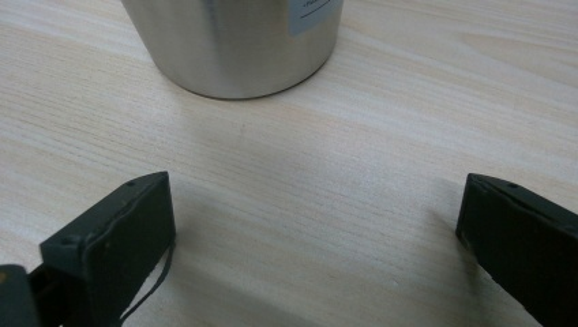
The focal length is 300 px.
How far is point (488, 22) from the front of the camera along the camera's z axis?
145mm

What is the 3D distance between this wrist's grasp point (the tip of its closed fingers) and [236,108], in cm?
4.3

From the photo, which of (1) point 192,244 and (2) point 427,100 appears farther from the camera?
(2) point 427,100

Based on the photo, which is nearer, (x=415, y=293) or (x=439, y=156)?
(x=415, y=293)

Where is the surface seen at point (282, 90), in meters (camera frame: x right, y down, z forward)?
(-0.002, -0.031, 0.125)

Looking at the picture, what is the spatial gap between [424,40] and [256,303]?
0.135 metres

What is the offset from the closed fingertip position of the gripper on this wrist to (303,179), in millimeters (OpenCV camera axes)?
(-4, -1, -6)

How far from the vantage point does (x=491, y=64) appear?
132 mm

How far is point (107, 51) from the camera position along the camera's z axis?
13.6 cm

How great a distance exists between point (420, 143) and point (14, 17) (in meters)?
0.199

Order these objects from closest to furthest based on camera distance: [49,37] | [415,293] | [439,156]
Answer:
[415,293] < [439,156] < [49,37]

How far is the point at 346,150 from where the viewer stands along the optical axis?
0.368 feet

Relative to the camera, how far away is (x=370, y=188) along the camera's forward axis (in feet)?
0.344

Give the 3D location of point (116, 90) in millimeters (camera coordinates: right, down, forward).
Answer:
(-73, -31, 125)

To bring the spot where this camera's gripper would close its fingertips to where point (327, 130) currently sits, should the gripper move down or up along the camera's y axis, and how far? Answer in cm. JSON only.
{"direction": "up", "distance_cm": 1.9}

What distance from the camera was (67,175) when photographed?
107 mm

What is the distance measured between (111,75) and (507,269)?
0.155 metres

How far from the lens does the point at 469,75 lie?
129 mm

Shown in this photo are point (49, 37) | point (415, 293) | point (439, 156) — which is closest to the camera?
point (415, 293)

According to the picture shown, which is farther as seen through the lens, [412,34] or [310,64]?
[412,34]

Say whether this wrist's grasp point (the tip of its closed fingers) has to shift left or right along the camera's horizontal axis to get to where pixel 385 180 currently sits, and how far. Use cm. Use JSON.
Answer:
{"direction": "right", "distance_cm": 2.6}

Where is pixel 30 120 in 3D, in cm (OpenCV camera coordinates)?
(-10.3, -1.7, 11.8)

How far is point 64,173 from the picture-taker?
0.351 ft

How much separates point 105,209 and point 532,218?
89 mm

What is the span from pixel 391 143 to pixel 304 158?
3.4 centimetres

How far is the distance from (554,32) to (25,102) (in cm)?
24.0

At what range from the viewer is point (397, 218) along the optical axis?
3.94 inches
